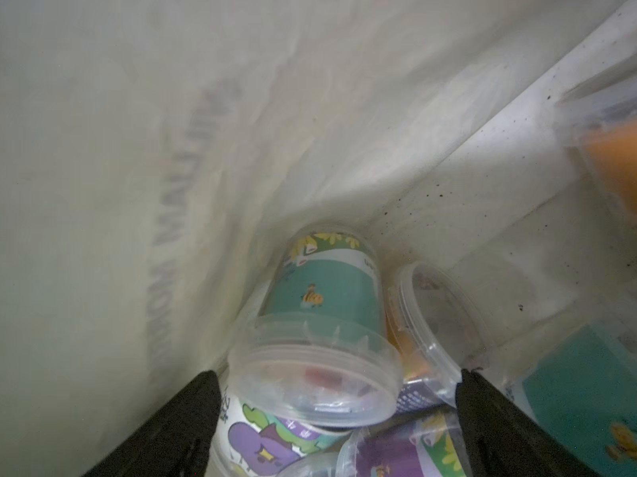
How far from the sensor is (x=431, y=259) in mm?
162

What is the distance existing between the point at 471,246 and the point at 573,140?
6.4cm

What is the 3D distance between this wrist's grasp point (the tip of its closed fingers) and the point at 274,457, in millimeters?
75

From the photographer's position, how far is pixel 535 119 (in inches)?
4.95

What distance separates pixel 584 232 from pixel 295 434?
167 millimetres

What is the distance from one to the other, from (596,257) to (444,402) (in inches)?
3.75

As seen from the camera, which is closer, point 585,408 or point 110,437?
point 585,408

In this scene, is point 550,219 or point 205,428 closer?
point 205,428

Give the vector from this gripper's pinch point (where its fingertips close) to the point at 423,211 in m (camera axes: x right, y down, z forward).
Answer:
(0.059, -0.065, 0.064)

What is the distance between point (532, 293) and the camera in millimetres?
132

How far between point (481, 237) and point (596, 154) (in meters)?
0.059

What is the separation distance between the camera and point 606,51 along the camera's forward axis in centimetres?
10.6

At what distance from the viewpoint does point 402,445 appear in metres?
0.115

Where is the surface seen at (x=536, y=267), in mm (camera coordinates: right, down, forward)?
(113, 14, 133)

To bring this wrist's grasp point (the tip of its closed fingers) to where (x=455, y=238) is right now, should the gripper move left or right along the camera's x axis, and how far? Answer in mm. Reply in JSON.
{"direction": "right", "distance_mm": 76}

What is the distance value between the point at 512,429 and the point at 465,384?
21 mm

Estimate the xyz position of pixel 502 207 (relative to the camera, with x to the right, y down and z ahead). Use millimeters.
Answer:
(102, -16, 143)

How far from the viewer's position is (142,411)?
106mm

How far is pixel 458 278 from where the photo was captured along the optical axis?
0.507 ft

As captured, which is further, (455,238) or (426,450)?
(455,238)

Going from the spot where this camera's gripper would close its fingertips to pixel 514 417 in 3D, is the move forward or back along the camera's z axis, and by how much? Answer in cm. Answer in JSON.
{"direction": "back", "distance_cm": 3.3}

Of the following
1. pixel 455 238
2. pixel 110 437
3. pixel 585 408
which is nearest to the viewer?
pixel 585 408

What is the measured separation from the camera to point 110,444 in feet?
0.331

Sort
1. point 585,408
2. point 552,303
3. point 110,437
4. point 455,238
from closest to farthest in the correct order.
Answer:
point 585,408 < point 110,437 < point 552,303 < point 455,238

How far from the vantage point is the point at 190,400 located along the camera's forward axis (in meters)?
0.086

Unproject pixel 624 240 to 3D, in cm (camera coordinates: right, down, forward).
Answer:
(13.9, 0.1, 11.4)

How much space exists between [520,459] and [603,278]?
109mm
